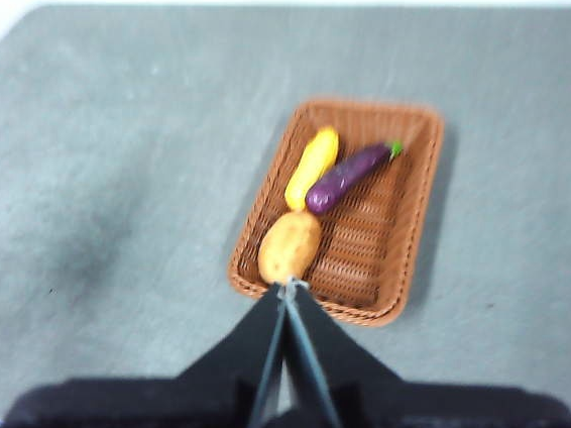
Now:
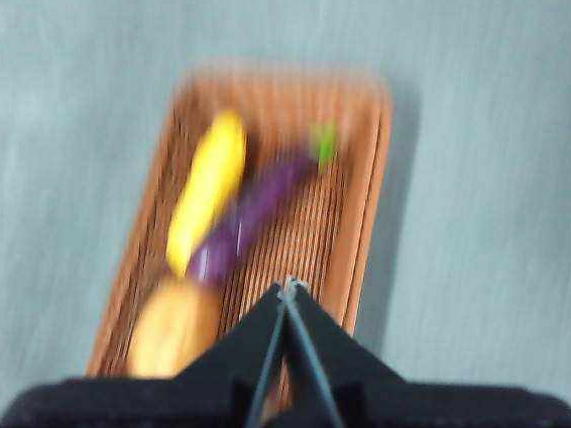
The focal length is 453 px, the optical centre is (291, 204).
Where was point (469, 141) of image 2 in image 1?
[491, 158]
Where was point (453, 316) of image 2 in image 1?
[482, 261]
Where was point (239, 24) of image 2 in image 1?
[331, 86]
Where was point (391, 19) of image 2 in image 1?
[436, 87]
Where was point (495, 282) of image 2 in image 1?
[511, 241]
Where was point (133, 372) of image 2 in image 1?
[262, 268]
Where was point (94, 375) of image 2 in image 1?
[236, 264]
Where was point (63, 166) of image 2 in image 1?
[201, 163]
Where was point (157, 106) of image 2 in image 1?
[272, 130]
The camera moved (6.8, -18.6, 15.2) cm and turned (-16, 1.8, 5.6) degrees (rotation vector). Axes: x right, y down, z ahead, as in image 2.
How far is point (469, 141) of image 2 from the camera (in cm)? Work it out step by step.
Match in image 1: (491, 158)
Lens distortion: small
Without the rotation = (491, 158) rotated by (16, -1.8, -5.6) degrees = (477, 4)
Shift in y = 4 - 141 = -137 px
Pixels from centre = 4 - 204 = -200 px
Depth = (focal length · move down - pixels from centre · move ahead) / shift = (453 · (-18.6) - (-200) · 15.2) / (-137) = (-8425.8 - (-3040)) / (-137) = -5385.8 / (-137) = 39.3 cm
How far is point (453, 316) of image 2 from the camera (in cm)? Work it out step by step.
Match in image 1: (482, 261)
Lens distortion: small
Without the rotation = (482, 261) rotated by (16, -1.8, -5.6) degrees = (466, 116)
Shift in y = 116 - 316 = -200 px
Pixels from centre = 116 - 204 = -88 px
Depth = (focal length · move down - pixels from centre · move ahead) / shift = (453 · (-18.6) - (-88) · 15.2) / (-200) = (-8425.8 - (-1337.6)) / (-200) = -7088.2 / (-200) = 35.4 cm
